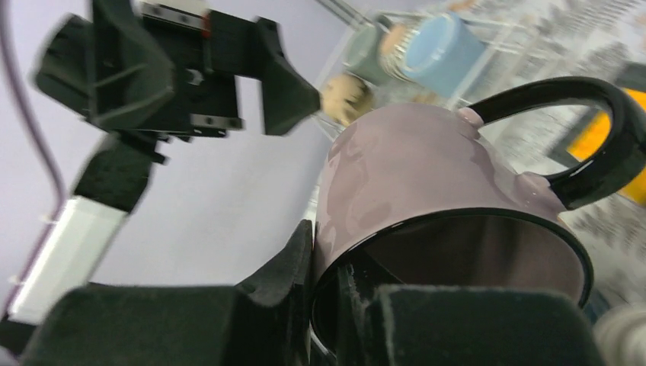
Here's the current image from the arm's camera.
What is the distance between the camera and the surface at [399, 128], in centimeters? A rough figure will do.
13 centimeters
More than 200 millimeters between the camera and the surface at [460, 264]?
No
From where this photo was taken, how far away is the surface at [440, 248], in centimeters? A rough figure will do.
15 centimeters
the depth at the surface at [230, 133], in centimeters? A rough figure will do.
78 centimeters
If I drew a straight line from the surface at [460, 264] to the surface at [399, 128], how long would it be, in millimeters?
71 millimeters
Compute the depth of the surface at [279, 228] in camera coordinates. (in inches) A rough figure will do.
35 inches
